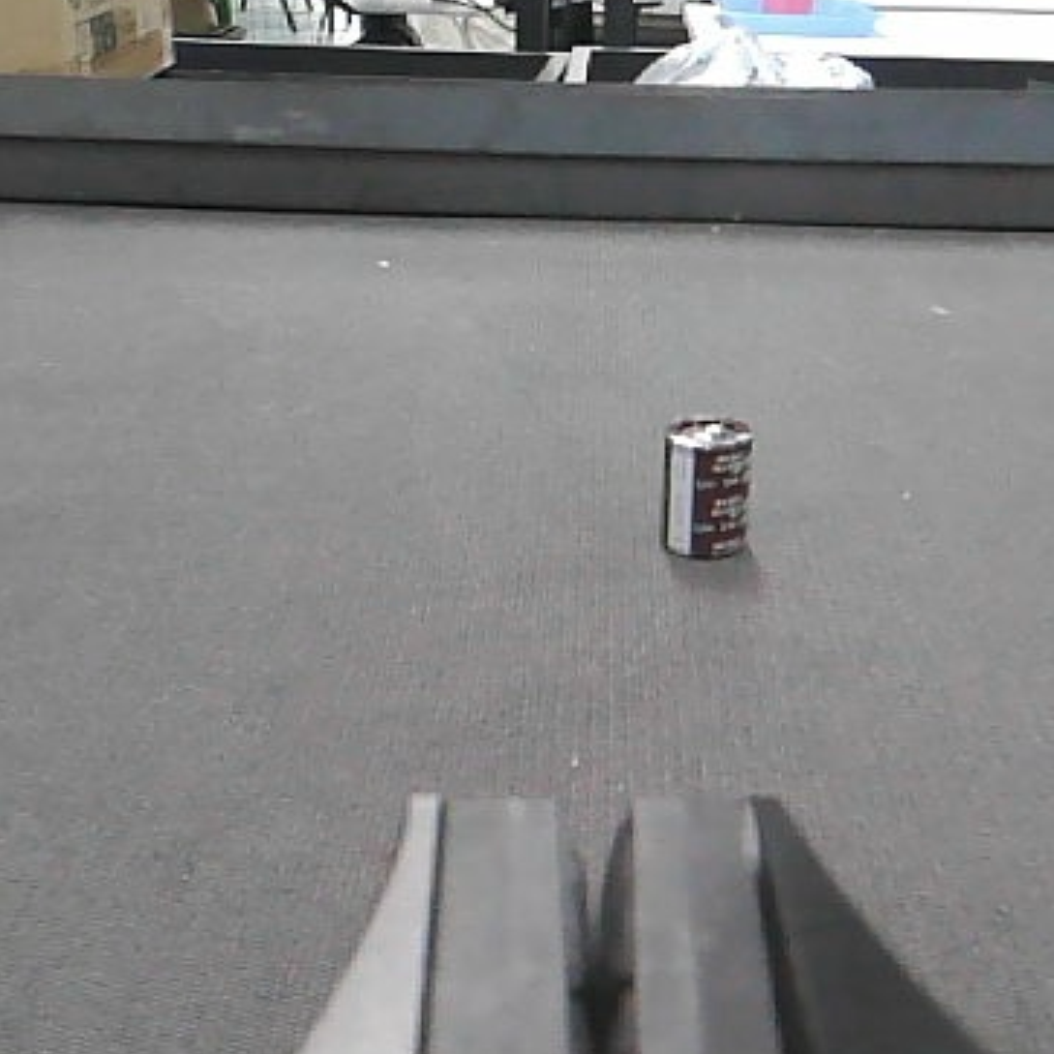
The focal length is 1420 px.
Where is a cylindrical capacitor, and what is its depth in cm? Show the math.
Pixel: (709, 489)
Endpoints: (704, 559), (709, 420)
Size in pixels = sqrt((709 - 704)**2 + (559 - 420)**2) = 139 px
Real size ~ 4.8 cm
Distance = focal length * real size / size in pixels = 1420 * 4.8 / 139 = 49.0 cm
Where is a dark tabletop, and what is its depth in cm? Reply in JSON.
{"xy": [105, 617], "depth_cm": 44.9}
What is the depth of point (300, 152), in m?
0.89
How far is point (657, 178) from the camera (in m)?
0.89
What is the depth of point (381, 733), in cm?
39.4
